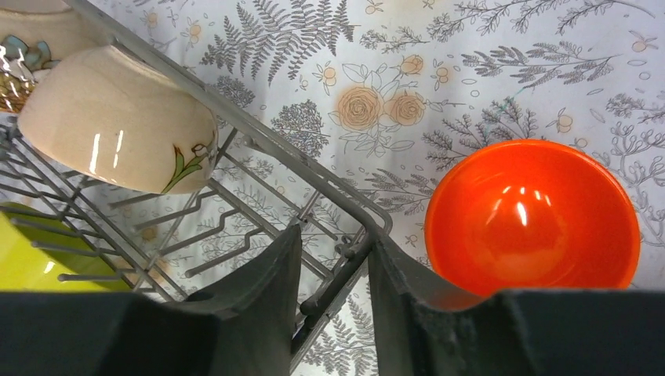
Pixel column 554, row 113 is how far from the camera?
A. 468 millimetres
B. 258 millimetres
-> B
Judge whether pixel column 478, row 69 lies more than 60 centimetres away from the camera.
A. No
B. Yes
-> A
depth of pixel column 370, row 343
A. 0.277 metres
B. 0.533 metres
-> A
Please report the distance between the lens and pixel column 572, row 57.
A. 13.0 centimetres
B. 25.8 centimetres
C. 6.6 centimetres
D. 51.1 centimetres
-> B
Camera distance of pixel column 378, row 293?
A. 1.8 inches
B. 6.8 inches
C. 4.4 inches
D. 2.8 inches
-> C
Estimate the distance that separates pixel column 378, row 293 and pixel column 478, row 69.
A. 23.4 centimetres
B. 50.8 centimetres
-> A
